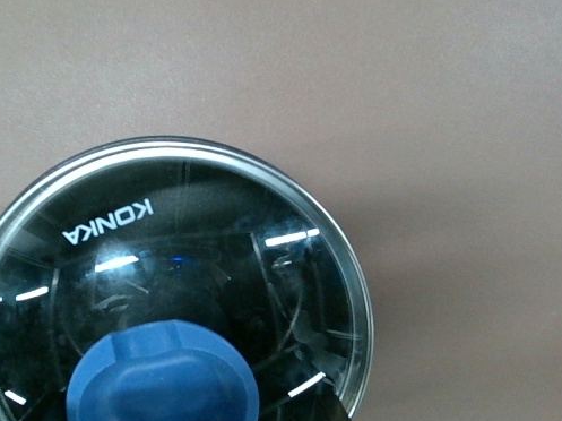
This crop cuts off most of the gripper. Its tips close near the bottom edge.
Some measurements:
1. What's the spacing between the jaw tips and the blue knob? (in centimeters) Say it as you would aloud.
Three centimetres.
